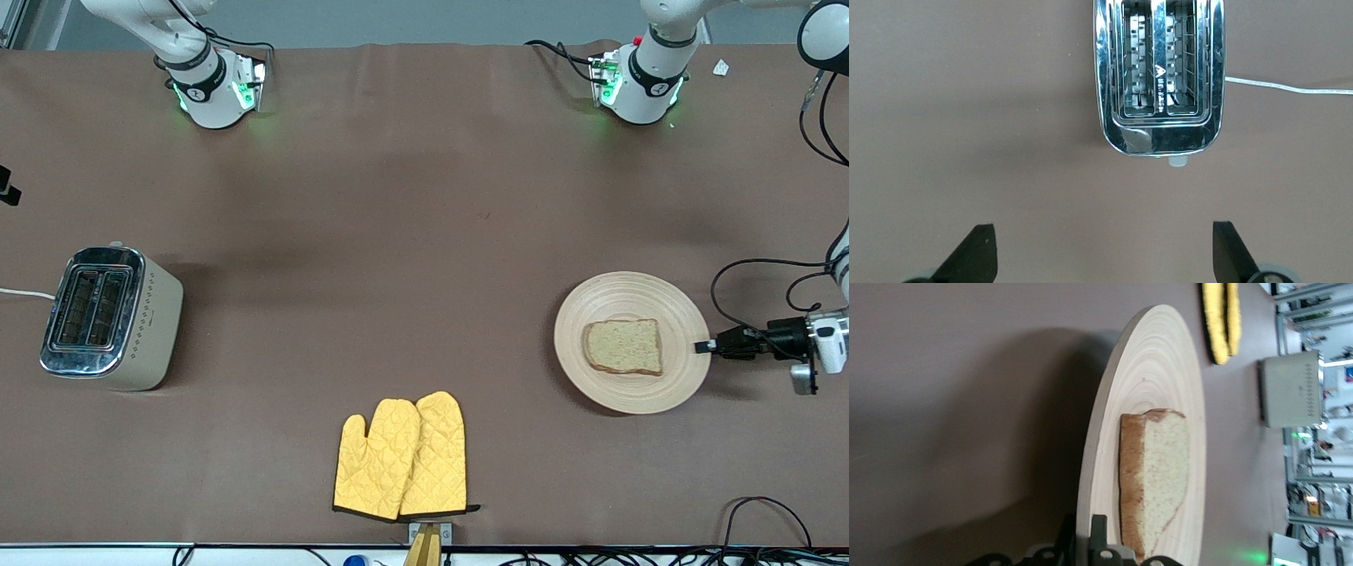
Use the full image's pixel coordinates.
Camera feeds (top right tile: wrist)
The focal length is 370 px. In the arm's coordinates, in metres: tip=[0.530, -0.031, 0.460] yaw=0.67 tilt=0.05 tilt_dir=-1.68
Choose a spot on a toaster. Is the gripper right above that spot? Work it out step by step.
Toaster: pixel (1159, 65)
Spot straight below the gripper: (1126, 107)
Error right in the picture ≈ 0.040 m
Error up in the picture ≈ 0.051 m
Picture right, in the arm's axes = (cos(yaw), sin(yaw)) = (cos(0.67), sin(0.67)) = (0.784, 0.621)
Picture up, in the arm's axes = (-sin(yaw), cos(yaw)) = (-0.621, 0.784)
Move = error right * picture right + error up * picture up = 0.040 * (0.784, 0.621) + 0.051 * (-0.621, 0.784) = (0.000, 0.065) m
Target = tip + move = (0.530, -0.031) + (0.000, 0.065) = (0.530, 0.034) m
Distance to move = sqrt(0.000^2 + 0.065^2) = 0.065 m
Lined up (within 0.02 m)? 0.065 >= 0.02, so no
